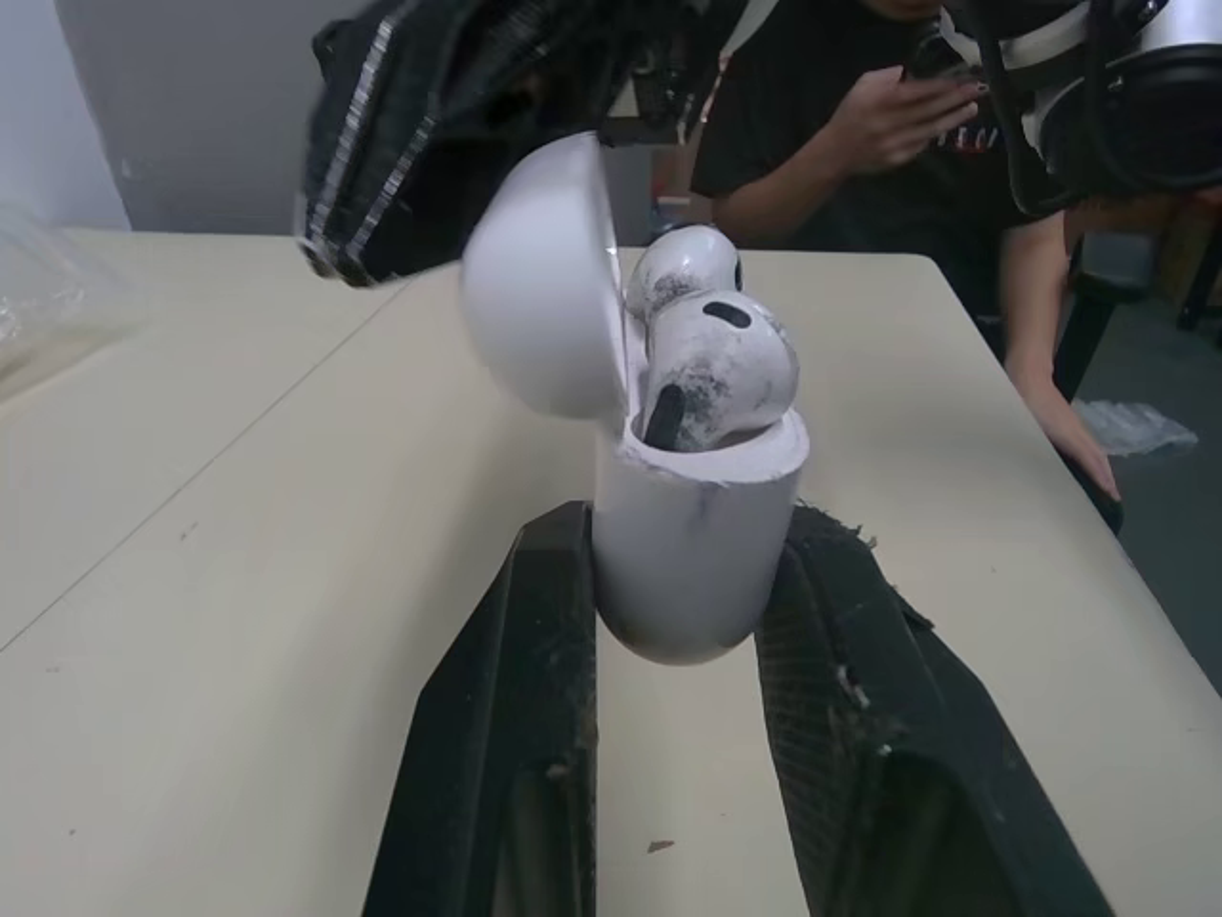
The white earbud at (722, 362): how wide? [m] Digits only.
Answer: 0.014
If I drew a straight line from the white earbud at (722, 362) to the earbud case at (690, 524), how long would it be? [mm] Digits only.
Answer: 16
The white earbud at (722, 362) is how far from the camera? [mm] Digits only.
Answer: 71
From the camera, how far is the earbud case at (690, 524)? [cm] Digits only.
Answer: 6.8
